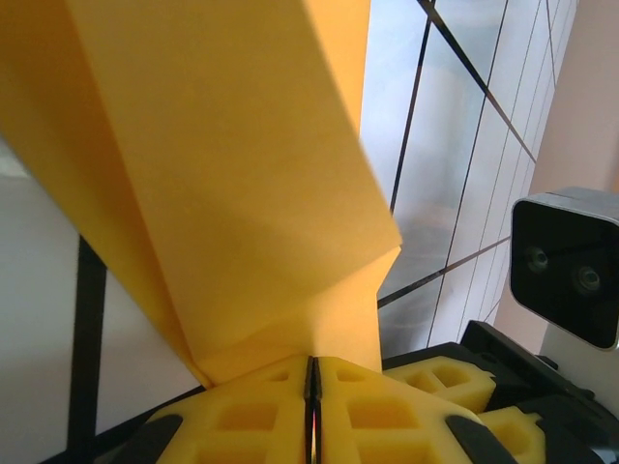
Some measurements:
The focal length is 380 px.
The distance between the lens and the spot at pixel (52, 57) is 42 millimetres.
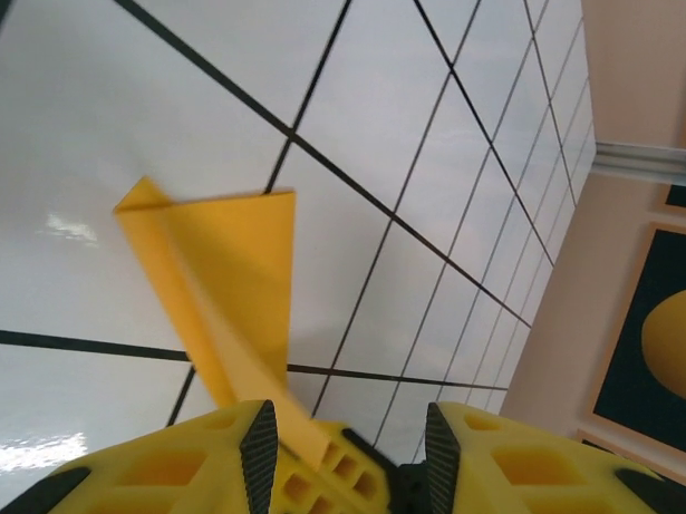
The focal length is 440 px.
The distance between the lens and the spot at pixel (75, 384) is 142 millimetres.
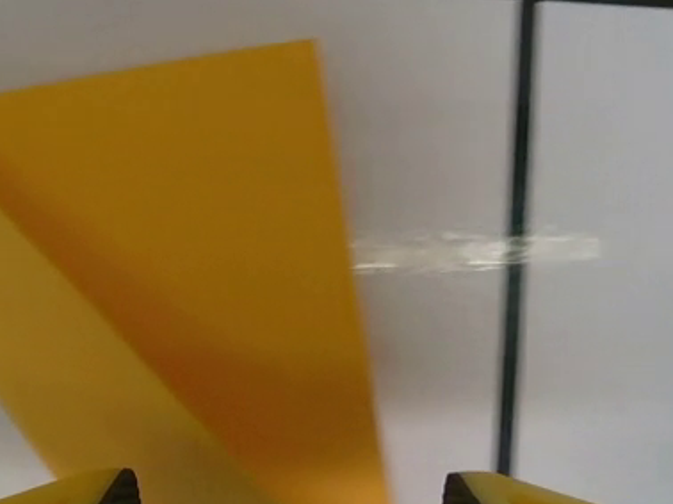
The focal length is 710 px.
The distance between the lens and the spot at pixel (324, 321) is 118 millimetres.
